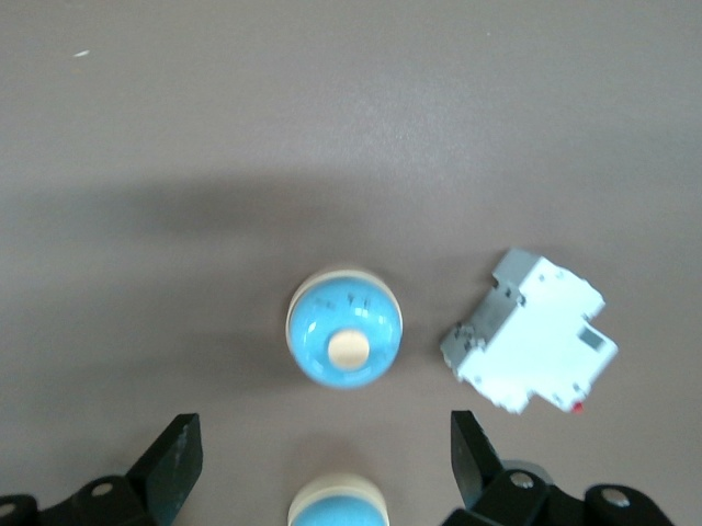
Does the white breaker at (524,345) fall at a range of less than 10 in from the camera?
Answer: yep
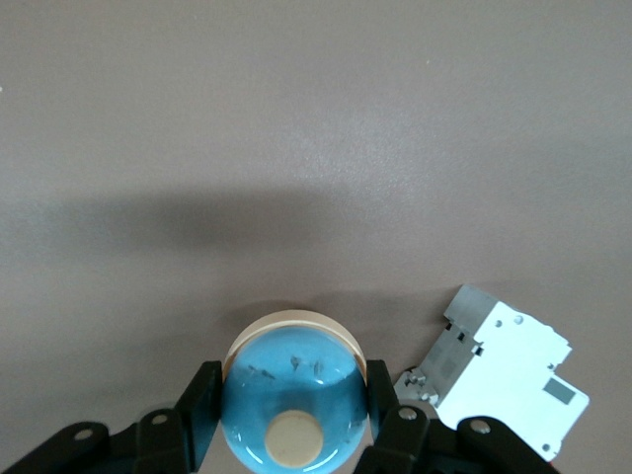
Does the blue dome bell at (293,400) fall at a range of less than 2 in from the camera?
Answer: nope
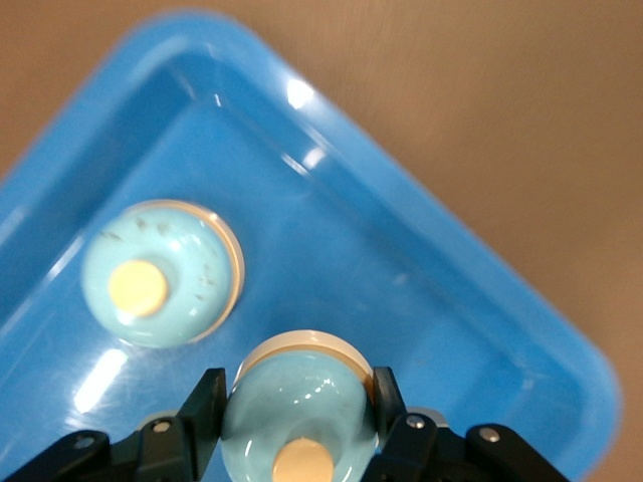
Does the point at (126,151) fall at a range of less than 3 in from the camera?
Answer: nope
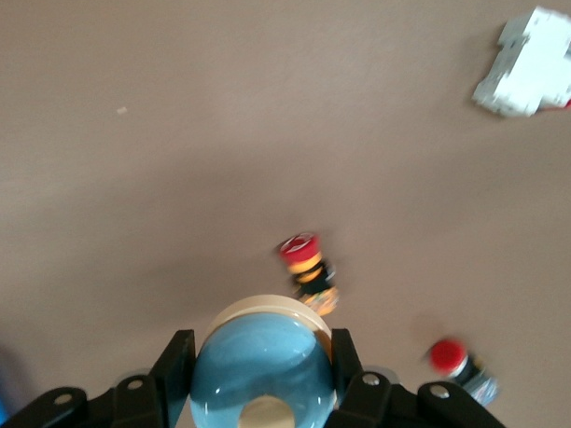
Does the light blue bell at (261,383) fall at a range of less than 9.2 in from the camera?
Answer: yep
